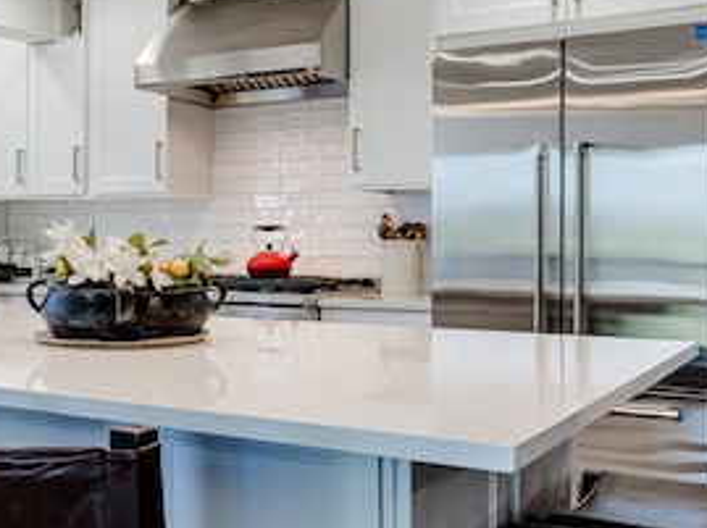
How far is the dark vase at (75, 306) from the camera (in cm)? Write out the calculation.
Edges: (26, 303), (138, 308)
Real span ≈ 23.5 cm
Span in the image = √((138 − 26)² + (308 − 303)²) = 112 px
Focal length ≈ 980 px
Depth = focal length × real span / span in the image = 980 × 23.5 / 112 = 205.6 cm
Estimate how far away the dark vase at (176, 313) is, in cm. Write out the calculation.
Edges: (137, 301), (227, 292)
Real span ≈ 20.0 cm
Span in the image = √((227 − 137)² + (301 − 292)²) = 90 px
Depth = focal length × real span / span in the image = 980 × 20.0 / 90 = 217.8 cm
